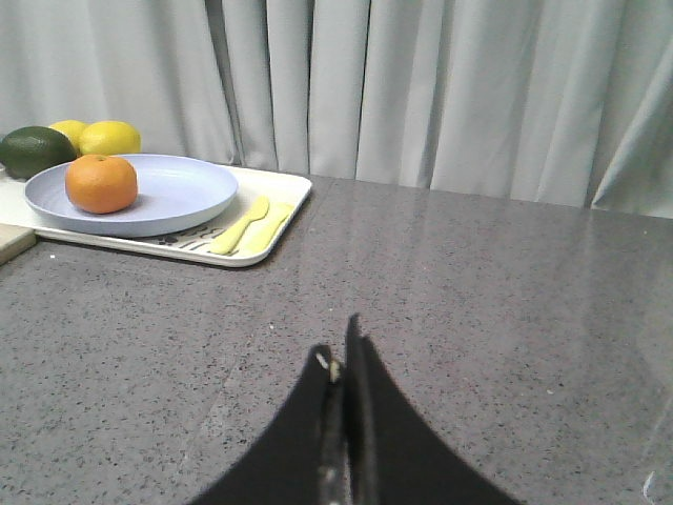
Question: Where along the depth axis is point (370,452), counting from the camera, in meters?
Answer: ~0.072 meters

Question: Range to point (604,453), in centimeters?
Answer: ~32.5 centimeters

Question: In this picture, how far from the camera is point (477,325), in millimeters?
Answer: ~444 millimeters

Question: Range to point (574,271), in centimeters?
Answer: ~55.1 centimeters

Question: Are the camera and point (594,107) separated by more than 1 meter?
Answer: no

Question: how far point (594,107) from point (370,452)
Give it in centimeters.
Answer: ~72.3 centimeters

